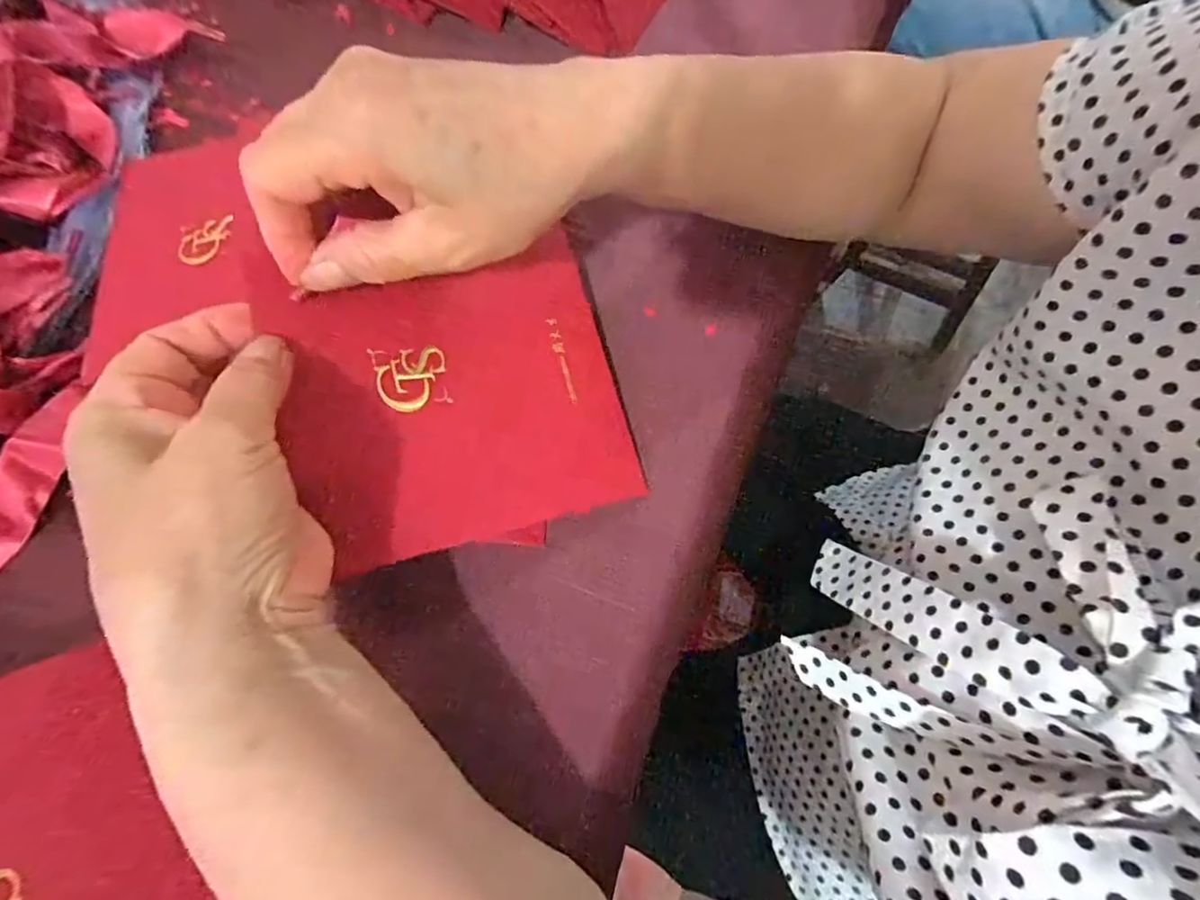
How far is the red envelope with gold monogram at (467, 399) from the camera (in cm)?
23.0
